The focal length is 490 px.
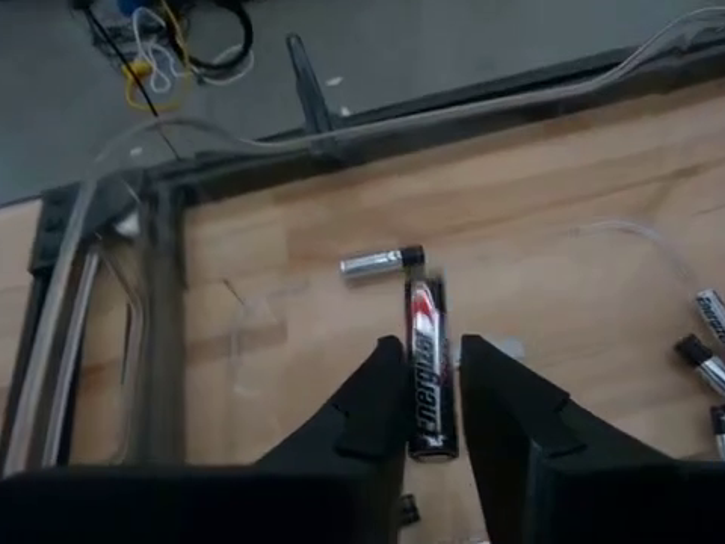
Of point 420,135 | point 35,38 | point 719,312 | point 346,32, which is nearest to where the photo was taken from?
point 719,312

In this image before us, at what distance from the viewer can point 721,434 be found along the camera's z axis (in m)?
0.186

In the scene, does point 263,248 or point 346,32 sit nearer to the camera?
point 263,248

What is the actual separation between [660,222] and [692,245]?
0.062ft

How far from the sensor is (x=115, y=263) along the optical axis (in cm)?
27.2

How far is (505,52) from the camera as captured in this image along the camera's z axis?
66.11 inches

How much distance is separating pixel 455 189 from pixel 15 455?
0.249 metres

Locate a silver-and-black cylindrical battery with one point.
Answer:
(429, 367)

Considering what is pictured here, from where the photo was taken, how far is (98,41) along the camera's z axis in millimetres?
2124

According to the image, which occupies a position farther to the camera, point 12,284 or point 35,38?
point 35,38

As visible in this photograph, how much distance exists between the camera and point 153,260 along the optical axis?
0.865ft

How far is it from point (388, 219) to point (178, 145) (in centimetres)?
14.1

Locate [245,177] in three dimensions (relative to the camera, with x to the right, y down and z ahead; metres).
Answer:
(-0.071, -0.057, 0.299)

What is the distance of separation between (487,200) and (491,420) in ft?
0.702

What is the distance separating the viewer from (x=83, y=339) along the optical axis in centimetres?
25.9

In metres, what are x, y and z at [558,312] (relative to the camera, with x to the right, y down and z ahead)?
(0.094, 0.019, 0.232)

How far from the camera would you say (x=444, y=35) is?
178.2 cm

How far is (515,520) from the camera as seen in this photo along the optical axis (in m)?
0.068
